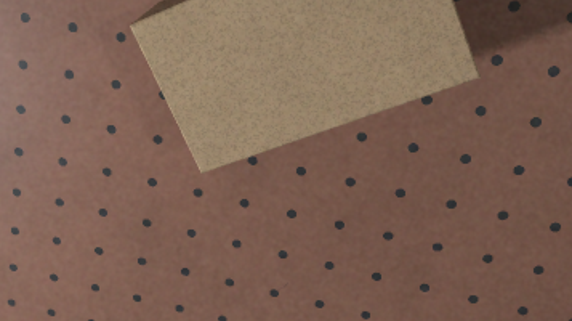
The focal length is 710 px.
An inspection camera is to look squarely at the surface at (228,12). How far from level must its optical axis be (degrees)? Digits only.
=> 90
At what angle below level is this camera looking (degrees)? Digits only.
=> 65
